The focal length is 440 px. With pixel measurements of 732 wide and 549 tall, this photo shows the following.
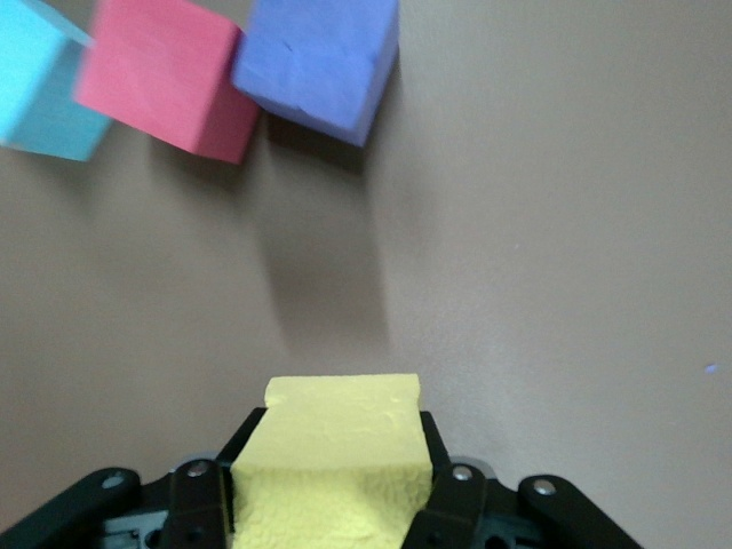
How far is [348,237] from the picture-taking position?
10.29 inches

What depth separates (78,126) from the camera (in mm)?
239

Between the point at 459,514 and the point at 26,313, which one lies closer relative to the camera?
the point at 459,514

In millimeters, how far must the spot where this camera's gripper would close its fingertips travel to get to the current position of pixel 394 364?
111

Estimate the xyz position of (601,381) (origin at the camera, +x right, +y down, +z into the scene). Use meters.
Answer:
(0.140, 0.062, 0.267)

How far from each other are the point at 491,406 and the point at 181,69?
0.246 m

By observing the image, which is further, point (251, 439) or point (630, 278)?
point (630, 278)

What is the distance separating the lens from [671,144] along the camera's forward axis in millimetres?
243

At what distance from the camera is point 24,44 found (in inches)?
7.79

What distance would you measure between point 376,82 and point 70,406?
0.280m

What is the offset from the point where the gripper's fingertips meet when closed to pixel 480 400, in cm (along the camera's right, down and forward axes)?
(7.9, 1.3, 10.9)

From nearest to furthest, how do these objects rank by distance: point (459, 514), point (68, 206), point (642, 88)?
point (459, 514) → point (642, 88) → point (68, 206)

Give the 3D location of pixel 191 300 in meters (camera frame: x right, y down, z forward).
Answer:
(-0.110, 0.013, 0.273)

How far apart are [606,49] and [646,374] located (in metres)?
0.187

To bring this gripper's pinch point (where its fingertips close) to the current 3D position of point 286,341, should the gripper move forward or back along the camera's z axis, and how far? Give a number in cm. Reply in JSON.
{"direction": "forward", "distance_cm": 10.9}

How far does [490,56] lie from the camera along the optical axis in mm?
241

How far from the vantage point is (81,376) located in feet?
0.938

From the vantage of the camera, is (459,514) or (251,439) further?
(251,439)

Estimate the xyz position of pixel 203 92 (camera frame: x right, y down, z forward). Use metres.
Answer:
(-0.074, -0.083, 0.196)

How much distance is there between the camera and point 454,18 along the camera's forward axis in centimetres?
23.9

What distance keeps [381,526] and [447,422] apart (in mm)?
161

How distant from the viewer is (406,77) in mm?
246

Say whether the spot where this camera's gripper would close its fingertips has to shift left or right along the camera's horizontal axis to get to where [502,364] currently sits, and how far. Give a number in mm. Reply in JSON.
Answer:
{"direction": "right", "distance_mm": 91}

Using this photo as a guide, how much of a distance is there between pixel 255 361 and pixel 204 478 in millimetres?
168

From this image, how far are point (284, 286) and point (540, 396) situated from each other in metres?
0.170

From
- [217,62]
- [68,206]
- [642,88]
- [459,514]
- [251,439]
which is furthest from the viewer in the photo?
[68,206]

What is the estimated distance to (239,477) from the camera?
12.5 cm
